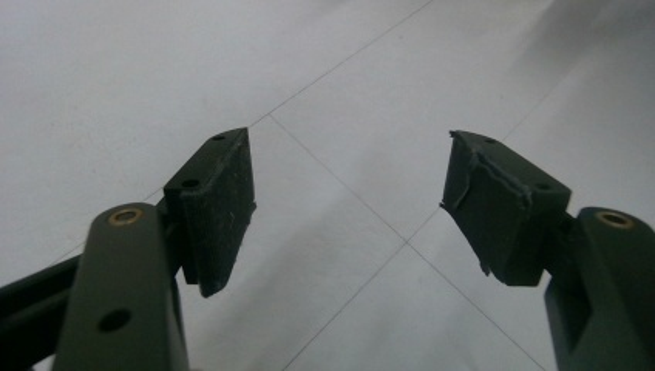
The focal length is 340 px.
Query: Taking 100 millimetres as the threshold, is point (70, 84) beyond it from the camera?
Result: Yes.
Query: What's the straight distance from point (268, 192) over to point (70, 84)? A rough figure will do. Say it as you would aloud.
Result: One hundred thirty-one millimetres.
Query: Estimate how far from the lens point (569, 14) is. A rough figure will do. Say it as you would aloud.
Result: Two hundred twenty millimetres.
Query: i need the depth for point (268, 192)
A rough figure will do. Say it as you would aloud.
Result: One hundred fifty-five millimetres.
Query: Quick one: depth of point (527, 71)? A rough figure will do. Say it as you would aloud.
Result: One hundred ninety-six millimetres.
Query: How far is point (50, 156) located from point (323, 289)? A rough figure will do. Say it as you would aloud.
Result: One hundred forty-six millimetres.
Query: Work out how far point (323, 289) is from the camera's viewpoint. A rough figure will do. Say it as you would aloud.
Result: One hundred thirty-six millimetres.
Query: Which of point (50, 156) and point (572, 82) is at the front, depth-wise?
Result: Point (50, 156).
